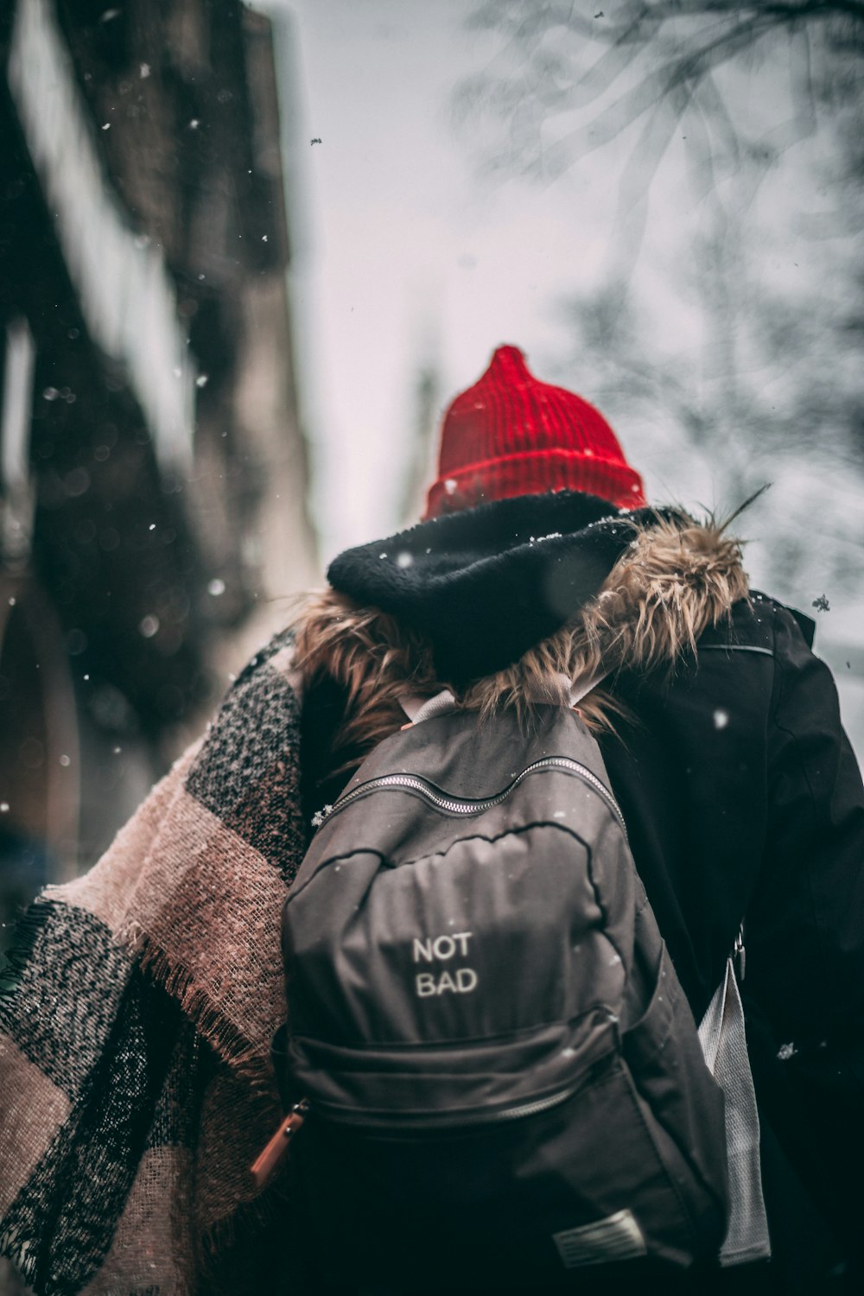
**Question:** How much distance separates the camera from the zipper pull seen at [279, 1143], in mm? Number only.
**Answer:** 609

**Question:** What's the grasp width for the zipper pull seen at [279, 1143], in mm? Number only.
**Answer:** 13

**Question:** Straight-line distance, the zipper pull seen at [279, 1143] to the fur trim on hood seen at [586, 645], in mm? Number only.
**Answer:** 445

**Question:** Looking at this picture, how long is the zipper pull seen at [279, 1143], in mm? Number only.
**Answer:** 71

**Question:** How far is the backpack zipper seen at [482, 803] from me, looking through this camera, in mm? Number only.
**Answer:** 655

